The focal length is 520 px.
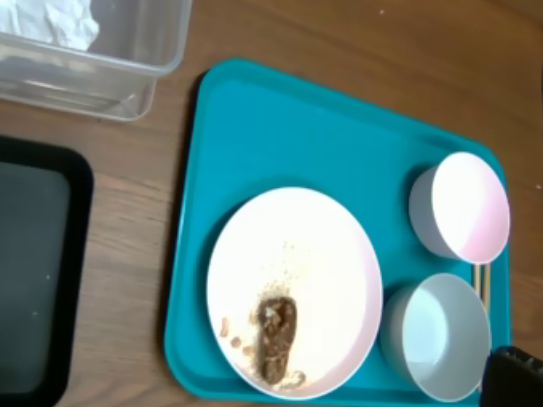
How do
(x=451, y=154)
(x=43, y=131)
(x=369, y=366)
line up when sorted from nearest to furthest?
(x=43, y=131) → (x=369, y=366) → (x=451, y=154)

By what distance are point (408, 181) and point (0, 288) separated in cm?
42.4

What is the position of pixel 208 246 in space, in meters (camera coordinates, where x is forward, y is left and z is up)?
(0.455, 0.056, -0.037)

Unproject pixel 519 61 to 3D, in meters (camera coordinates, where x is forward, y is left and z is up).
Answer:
(0.741, -0.347, 0.200)

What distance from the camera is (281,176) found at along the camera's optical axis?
0.507m

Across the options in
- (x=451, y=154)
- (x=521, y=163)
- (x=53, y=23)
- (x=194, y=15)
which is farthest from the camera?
(x=521, y=163)

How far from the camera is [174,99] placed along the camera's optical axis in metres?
0.463

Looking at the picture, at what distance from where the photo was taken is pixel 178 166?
454 millimetres

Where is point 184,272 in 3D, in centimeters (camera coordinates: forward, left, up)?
(43.6, 7.4, -5.7)

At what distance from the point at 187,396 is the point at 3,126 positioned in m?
0.260

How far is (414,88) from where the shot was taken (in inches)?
24.61

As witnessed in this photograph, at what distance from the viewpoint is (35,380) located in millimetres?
367

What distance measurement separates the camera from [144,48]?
0.435 m

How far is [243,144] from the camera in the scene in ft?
1.611

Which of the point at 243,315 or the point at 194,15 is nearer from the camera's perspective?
the point at 243,315

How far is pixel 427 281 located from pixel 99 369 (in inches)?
12.89

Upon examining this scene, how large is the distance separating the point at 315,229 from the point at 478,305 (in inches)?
7.76

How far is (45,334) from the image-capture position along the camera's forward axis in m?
0.375

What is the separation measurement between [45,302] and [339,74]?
37.6cm

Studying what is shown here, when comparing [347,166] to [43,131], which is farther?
[347,166]

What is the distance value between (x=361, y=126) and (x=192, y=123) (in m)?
0.203

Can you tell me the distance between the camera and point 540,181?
0.720 meters

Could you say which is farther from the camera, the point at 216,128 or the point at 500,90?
the point at 500,90
